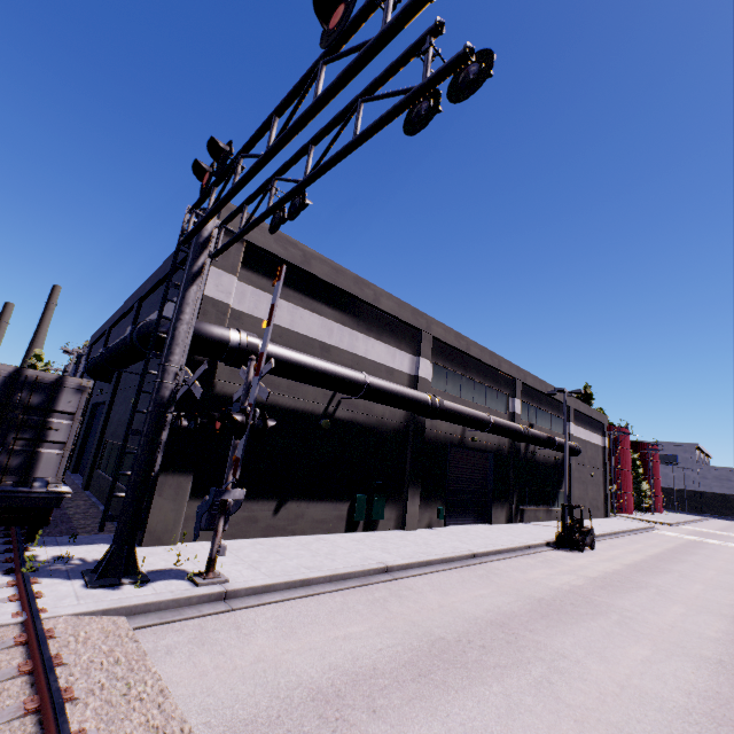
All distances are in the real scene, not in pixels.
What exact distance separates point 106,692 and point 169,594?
279 cm

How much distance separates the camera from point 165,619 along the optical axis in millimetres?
6625

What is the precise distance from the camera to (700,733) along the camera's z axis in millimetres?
5379

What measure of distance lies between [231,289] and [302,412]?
5136 millimetres

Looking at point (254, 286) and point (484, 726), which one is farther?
point (254, 286)

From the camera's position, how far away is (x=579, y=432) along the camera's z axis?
35750 millimetres

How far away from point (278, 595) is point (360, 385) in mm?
7726

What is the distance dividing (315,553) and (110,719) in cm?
773

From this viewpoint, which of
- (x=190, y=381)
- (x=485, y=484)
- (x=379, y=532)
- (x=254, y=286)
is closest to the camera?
(x=190, y=381)

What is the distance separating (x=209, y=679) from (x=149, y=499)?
462 centimetres

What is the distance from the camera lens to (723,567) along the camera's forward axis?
1950 cm

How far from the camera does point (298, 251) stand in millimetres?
14375

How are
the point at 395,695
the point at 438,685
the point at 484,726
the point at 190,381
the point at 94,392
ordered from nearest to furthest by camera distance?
the point at 484,726
the point at 395,695
the point at 438,685
the point at 190,381
the point at 94,392

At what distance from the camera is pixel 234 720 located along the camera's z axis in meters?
4.52

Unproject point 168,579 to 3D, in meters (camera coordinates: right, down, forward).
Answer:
(-4.31, 4.61, 7.95)

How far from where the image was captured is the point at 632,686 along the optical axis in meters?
6.45

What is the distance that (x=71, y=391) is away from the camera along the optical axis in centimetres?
914

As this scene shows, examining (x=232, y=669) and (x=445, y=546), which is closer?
(x=232, y=669)

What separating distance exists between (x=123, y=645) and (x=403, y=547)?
989 centimetres

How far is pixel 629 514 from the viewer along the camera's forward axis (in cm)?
5169

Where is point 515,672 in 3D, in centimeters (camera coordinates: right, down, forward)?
(260, 535, 643)

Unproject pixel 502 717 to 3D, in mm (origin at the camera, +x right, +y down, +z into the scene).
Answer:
(1924, 4960, 5195)

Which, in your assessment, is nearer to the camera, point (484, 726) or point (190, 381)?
point (484, 726)
